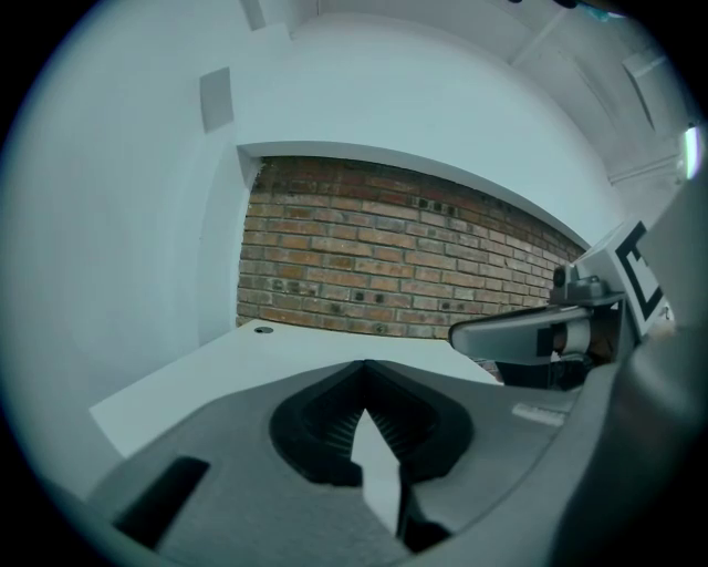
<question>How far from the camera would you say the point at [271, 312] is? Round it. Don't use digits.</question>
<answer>Sixty-one centimetres.</answer>
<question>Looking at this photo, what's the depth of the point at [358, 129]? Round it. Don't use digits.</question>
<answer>Forty-five centimetres.</answer>
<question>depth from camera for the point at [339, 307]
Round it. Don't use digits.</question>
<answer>Sixty-three centimetres.</answer>
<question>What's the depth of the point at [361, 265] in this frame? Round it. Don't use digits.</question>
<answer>Sixty-three centimetres.</answer>
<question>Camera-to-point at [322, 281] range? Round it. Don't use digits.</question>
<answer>Sixty-two centimetres.</answer>
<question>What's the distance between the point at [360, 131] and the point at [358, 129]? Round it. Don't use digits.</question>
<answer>One centimetre.</answer>
